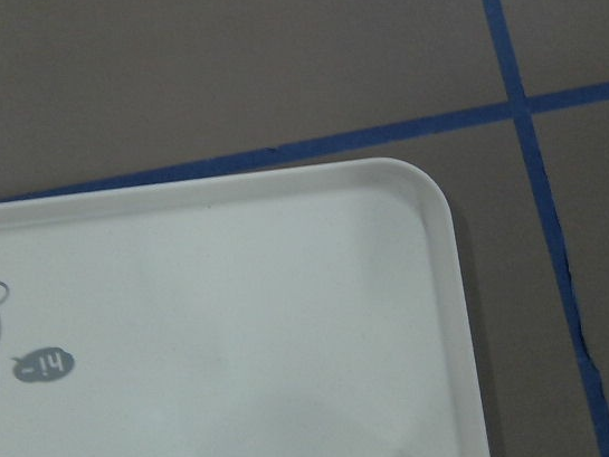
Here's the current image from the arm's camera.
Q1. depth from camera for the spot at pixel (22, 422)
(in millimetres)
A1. 241 millimetres from the camera.

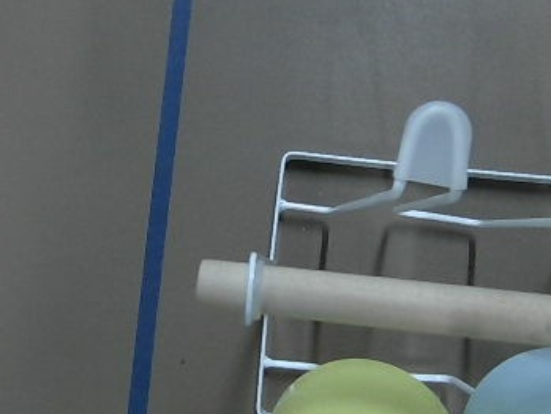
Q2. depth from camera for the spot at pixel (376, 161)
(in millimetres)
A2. 367 millimetres from the camera.

